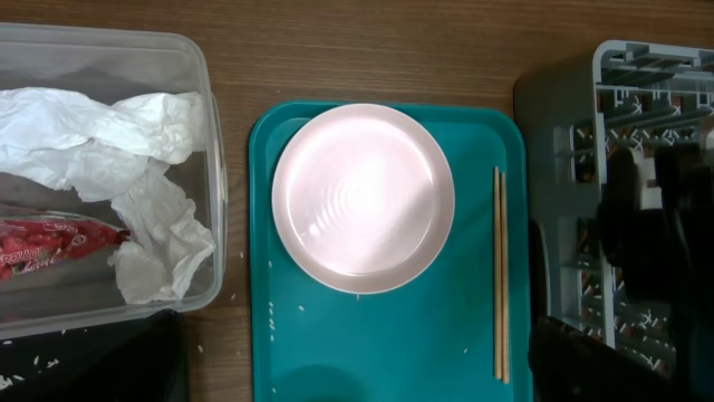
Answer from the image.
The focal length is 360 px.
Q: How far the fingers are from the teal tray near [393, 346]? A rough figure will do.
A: Distance from the claw tips to the teal tray is estimated at 313 millimetres.
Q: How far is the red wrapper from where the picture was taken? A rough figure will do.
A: The red wrapper lies at roughly 243 millimetres from the camera.
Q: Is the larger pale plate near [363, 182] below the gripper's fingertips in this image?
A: No.
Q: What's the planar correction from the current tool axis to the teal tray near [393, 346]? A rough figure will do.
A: The in-plane displacement from the gripper axis to the teal tray near [393, 346] amounts to 37 millimetres to the right and 233 millimetres down.
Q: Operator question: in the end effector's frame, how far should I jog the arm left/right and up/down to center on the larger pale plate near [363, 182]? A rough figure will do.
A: Aligning the claw with the larger pale plate near [363, 182] in the gripper's own frame takes 5 millimetres to the right and 75 millimetres down.
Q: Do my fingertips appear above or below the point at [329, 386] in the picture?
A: The fingertips appear above the point at [329, 386] in the picture.
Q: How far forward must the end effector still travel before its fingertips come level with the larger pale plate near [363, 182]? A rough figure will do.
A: In the gripper's forward direction, the gap from the tips to the larger pale plate measures 276 millimetres.
